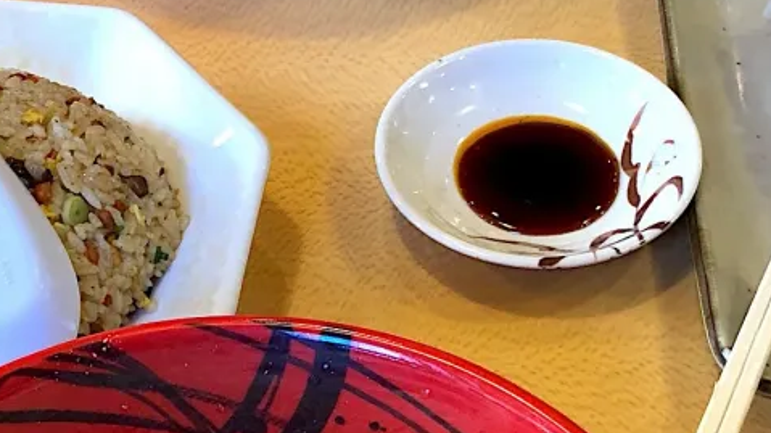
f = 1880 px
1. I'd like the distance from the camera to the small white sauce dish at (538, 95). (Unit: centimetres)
I'd say 56.5 cm.
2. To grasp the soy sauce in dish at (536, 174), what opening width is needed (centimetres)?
Somewhere near 4.8 cm.
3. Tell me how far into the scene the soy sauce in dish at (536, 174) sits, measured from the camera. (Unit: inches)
Looks like 21.7 in.
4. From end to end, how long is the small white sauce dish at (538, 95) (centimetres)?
It's about 9.4 cm long.
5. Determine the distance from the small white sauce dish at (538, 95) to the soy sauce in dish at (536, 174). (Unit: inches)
Estimated: 1.2 in.
